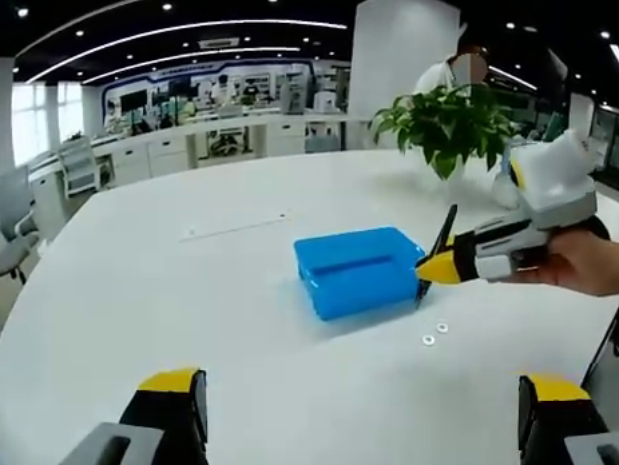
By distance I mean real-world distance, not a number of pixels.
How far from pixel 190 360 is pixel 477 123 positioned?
74.9cm

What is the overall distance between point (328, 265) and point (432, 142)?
456mm

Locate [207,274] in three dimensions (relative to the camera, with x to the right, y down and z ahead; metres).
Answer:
(-0.165, 0.065, 0.429)

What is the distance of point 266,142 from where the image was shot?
2549 millimetres

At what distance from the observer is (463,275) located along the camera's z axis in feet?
0.73

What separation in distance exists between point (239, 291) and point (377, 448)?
27.5 centimetres

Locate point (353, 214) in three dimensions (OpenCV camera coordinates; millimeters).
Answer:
(96, -39, 608)

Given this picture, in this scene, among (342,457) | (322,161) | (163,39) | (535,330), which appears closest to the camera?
(342,457)

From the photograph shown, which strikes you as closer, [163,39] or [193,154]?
[193,154]

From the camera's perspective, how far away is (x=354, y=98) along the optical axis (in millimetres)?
3189

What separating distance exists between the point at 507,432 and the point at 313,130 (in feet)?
13.25

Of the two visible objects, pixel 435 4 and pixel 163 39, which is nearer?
pixel 435 4

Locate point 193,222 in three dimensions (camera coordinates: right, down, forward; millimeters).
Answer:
(-265, -23, 600)

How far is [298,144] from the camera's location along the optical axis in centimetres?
264.1

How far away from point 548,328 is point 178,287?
0.55 meters

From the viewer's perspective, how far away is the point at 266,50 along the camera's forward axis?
185.86 inches

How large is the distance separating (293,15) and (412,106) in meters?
4.31

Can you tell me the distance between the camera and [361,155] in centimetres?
110.8

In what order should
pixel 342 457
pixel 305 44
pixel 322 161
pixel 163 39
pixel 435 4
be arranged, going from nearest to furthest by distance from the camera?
pixel 342 457
pixel 322 161
pixel 435 4
pixel 163 39
pixel 305 44

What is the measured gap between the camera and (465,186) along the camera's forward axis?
2.613 feet

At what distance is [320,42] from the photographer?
4655 mm

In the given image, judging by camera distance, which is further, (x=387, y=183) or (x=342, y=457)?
(x=387, y=183)

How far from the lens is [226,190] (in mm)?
775
